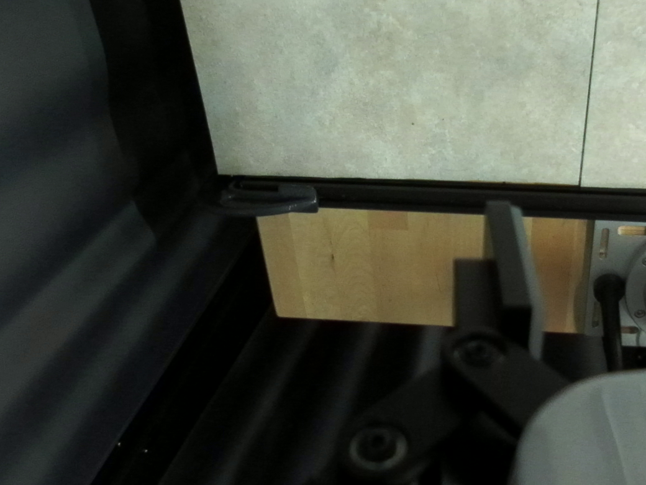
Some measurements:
Operator: Which of these is closer to the viewer: the spot at pixel <307, 446> or the spot at pixel <488, 159>?
A: the spot at pixel <307, 446>
B: the spot at pixel <488, 159>
Robot: B
Operator: How far into the scene is the spot at pixel <499, 153>, counting from the camera?
A: 0.509 meters
B: 0.797 meters
Robot: A
Operator: Can you tell if the spot at pixel <277, 307> is closer to the camera than the spot at pixel <620, 229>?
A: Yes
B: No
Robot: B
Operator: Is the spot at pixel <332, 248> farther from the camera than the spot at pixel <291, 327>?
A: Yes
B: No
Robot: B
